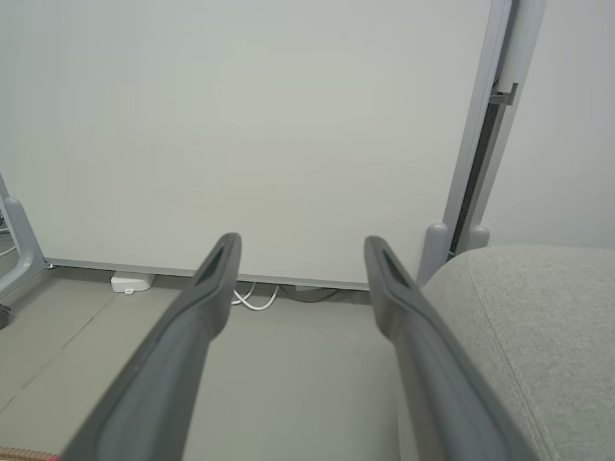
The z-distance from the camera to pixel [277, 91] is 55.0 centimeters.
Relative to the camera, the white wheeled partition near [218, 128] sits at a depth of 59.1 centimeters.
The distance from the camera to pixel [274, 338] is 68.7 centimeters.
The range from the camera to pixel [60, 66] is 56.2 centimeters.
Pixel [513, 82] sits 50.7 centimeters from the camera.
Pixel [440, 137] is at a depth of 56.3 centimeters.
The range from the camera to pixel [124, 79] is 56.3 centimeters.
